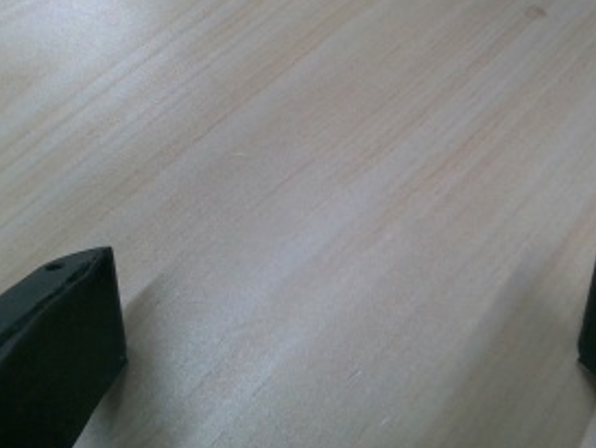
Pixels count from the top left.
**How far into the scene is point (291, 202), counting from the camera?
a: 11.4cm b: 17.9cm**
a

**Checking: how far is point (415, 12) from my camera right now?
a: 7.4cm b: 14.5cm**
b

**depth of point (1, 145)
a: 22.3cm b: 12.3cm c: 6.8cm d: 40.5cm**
b

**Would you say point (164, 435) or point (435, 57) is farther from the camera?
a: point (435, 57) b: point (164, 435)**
a

